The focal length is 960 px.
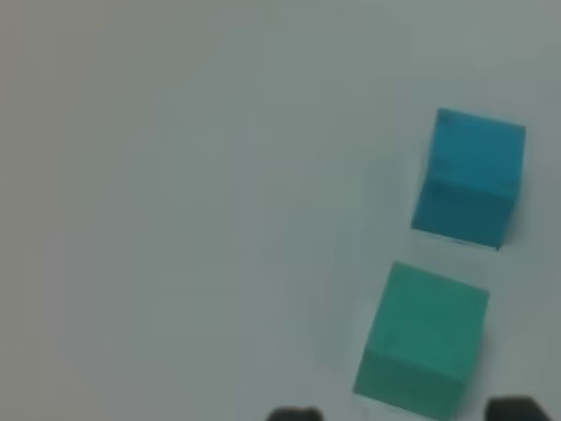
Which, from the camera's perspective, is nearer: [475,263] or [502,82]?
[475,263]

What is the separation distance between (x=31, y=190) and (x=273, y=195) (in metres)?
0.105

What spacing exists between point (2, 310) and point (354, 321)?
140 millimetres

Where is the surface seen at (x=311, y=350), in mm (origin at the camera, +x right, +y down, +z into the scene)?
(13, 57, 389)

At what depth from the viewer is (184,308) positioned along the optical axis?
397 millimetres

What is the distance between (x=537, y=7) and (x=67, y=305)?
307 mm

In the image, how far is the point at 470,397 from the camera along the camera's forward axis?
380 mm

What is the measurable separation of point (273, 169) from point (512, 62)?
0.151m

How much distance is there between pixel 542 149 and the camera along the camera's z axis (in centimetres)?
46.6

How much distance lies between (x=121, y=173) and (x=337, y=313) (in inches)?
4.64

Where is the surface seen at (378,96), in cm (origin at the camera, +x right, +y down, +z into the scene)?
(4.9, -5.7, 48.0)

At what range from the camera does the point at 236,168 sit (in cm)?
44.5

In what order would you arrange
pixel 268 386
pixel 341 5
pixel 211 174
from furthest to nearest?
pixel 341 5
pixel 211 174
pixel 268 386

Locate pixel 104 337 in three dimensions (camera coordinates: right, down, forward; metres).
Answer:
(-0.069, 0.050, 0.387)

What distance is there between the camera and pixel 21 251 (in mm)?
409

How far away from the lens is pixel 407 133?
466 mm

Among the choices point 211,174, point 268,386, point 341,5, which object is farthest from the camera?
point 341,5

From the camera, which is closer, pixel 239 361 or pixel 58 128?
pixel 239 361

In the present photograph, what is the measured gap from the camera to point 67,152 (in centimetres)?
44.3

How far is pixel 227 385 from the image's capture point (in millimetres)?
377

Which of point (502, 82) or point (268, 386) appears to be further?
point (502, 82)

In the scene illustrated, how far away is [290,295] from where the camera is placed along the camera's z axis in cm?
40.5
